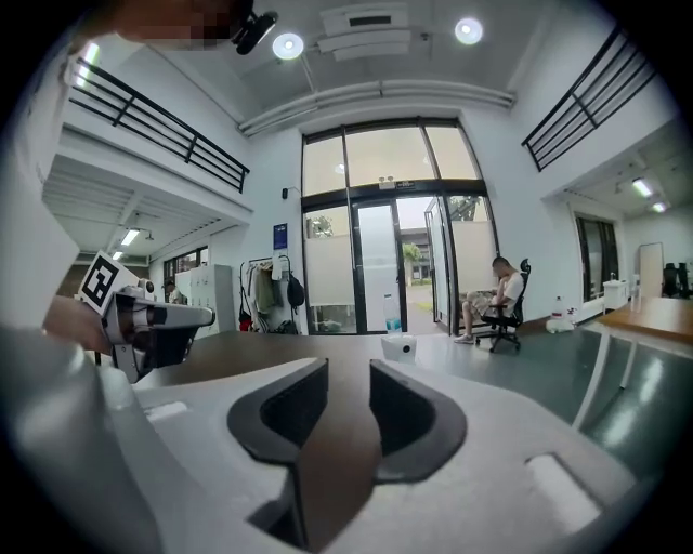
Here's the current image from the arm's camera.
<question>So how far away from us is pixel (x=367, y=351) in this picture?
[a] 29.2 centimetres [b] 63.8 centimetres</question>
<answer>[b]</answer>
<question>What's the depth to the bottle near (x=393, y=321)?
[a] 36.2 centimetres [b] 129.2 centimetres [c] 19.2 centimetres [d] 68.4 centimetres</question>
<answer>[d]</answer>
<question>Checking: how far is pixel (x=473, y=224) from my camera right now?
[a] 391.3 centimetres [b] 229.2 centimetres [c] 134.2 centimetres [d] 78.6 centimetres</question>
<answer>[b]</answer>
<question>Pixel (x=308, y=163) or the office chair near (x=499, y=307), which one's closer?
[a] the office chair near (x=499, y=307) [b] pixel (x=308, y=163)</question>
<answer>[a]</answer>
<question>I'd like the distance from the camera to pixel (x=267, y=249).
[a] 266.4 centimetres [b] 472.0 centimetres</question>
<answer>[a]</answer>
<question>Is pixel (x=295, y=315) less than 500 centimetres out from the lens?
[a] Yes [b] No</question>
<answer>[a]</answer>
